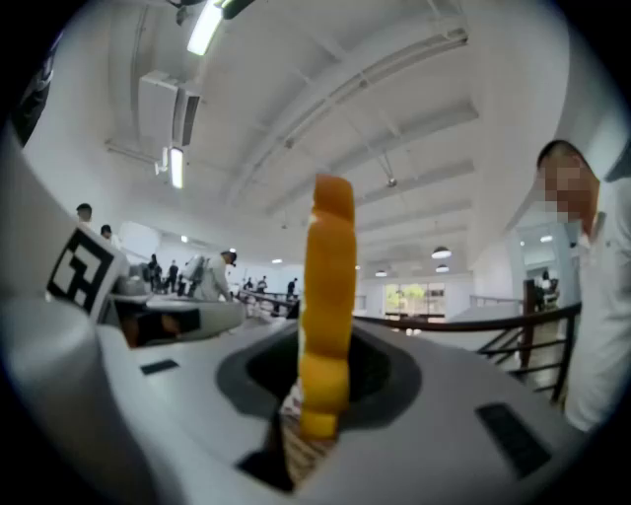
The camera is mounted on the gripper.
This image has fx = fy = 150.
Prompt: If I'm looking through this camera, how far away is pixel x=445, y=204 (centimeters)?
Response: It's about 322.6 centimeters away.

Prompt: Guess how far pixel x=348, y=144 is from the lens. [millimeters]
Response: Close to 2217 millimeters.

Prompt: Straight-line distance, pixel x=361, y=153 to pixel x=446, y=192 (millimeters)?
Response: ~2388 millimeters

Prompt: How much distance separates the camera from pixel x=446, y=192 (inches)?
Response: Roughly 110.5 inches.

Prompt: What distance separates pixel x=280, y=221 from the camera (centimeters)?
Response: Around 484.5 centimeters.

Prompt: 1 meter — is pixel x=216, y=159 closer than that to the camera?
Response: no

